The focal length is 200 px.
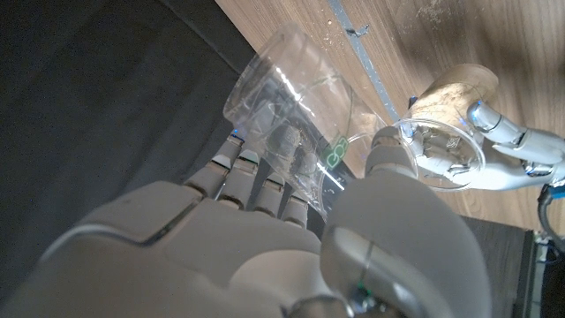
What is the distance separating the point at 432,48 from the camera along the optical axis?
0.323 metres

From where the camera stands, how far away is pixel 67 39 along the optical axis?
36.4cm

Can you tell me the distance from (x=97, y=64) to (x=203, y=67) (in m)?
0.199

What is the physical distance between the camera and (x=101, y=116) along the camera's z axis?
0.392m

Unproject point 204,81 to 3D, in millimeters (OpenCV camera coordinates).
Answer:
(-203, -194, 488)

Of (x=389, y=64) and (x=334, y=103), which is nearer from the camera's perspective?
(x=334, y=103)

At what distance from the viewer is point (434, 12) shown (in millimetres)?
287

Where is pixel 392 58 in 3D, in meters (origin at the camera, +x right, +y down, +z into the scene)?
(0.201, -0.187, 0.370)

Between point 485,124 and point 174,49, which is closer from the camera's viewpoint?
point 485,124

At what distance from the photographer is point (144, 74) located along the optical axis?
0.425 metres

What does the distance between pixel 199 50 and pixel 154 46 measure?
9.5cm

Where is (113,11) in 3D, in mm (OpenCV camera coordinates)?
(-348, -287, 396)

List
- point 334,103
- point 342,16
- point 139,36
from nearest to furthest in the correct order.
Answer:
point 334,103
point 342,16
point 139,36

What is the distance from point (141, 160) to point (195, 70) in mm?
230

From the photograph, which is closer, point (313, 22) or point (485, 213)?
point (313, 22)

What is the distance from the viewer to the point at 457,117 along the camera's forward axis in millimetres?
199

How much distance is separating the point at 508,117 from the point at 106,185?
766 mm

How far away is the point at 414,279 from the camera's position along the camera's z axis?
0.155 ft

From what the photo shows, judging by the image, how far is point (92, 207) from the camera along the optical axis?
38.8 cm

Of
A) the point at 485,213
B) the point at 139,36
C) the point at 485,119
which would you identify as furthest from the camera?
the point at 485,213

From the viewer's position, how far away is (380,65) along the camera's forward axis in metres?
0.393

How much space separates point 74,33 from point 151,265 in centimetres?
54.5

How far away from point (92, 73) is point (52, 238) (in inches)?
11.58
